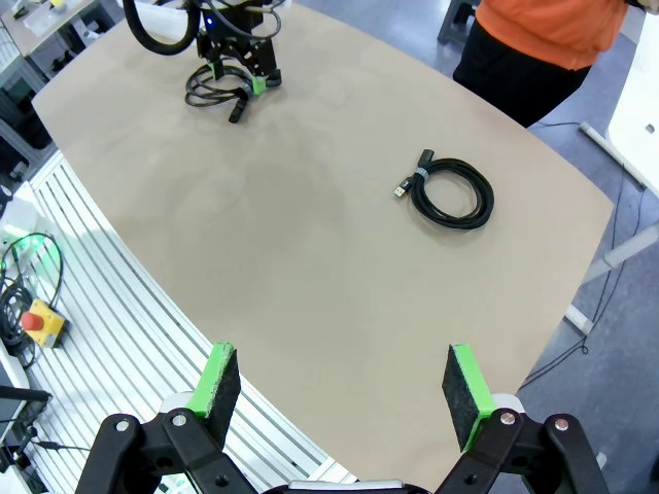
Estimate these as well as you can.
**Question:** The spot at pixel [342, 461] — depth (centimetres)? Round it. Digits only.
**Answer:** 42

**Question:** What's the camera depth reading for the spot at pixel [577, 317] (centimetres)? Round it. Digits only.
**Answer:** 129

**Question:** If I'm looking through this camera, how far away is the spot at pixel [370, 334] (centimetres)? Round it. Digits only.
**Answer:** 47

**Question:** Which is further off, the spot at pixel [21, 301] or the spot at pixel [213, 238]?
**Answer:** spot at pixel [21, 301]

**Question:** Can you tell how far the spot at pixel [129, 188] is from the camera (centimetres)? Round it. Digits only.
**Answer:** 57

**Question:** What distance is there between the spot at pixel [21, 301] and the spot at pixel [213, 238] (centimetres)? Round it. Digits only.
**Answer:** 58

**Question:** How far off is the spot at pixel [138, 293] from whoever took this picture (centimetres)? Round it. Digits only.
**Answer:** 66

